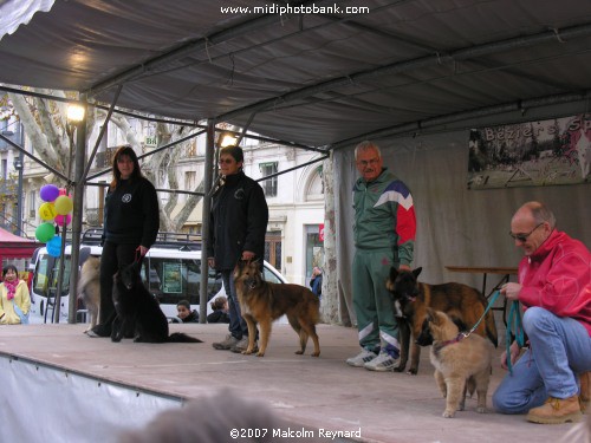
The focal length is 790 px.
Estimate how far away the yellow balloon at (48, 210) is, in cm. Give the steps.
Opposite edges: (38, 213), (57, 213)
Real span ≈ 27.1 cm
Span in pixels = 57 - 38 = 19 px
Depth = focal length · real span / span in pixels = 790 · 27.1 / 19 = 1126.8 cm
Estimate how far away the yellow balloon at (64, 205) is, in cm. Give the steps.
Opposite edges: (63, 195), (63, 215)
Real span ≈ 25.8 cm
Span in pixels = 215 - 195 = 20 px
Depth = focal length · real span / span in pixels = 790 · 25.8 / 20 = 1019.1 cm
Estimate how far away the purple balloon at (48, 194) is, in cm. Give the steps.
Opposite edges: (39, 193), (59, 193)
Real span ≈ 30.6 cm
Span in pixels = 59 - 39 = 20 px
Depth = focal length · real span / span in pixels = 790 · 30.6 / 20 = 1208.7 cm
